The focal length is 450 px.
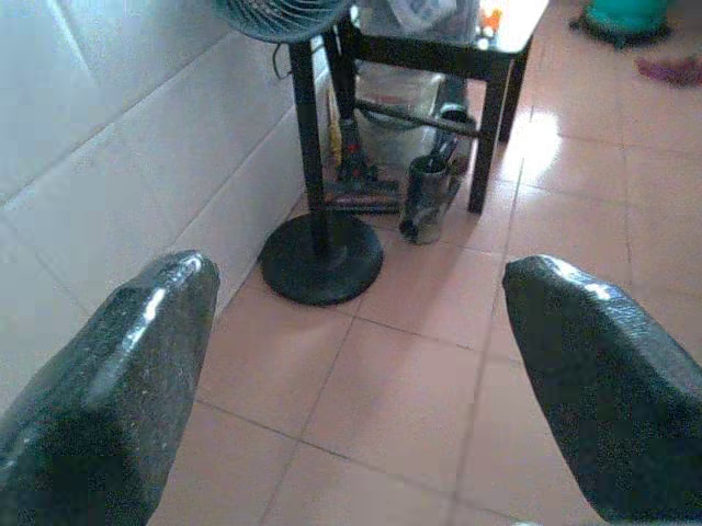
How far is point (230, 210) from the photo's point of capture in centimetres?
87.5

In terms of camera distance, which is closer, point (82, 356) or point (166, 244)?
point (82, 356)

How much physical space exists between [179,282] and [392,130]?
109.0 cm

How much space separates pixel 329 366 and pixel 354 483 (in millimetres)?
213

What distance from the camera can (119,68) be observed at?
1.854ft

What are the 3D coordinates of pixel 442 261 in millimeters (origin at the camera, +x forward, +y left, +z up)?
(1009, -206, -8)

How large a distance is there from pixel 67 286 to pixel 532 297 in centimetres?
62.6

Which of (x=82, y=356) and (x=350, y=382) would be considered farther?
(x=350, y=382)

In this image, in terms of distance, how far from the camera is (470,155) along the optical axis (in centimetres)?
115.4

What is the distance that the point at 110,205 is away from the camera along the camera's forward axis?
0.601m

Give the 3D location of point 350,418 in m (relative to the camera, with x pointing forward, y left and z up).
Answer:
(0.808, 0.002, -0.291)

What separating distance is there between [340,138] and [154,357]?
1.158 metres

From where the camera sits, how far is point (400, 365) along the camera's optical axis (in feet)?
2.821

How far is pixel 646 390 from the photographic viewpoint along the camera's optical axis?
0.060 metres

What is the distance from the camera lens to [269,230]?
3.402ft

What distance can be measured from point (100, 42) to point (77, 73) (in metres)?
0.051

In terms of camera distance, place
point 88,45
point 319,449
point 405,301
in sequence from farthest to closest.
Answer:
point 405,301
point 319,449
point 88,45

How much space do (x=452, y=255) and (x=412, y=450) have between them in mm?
438

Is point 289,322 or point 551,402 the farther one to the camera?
point 289,322

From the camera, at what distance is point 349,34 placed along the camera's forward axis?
0.902 meters

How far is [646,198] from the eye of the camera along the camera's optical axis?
1103mm

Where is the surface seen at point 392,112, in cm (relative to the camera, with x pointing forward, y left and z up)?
(102.2, -9.3, 33.5)

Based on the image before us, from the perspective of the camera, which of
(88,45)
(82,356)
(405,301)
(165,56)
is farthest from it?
(405,301)
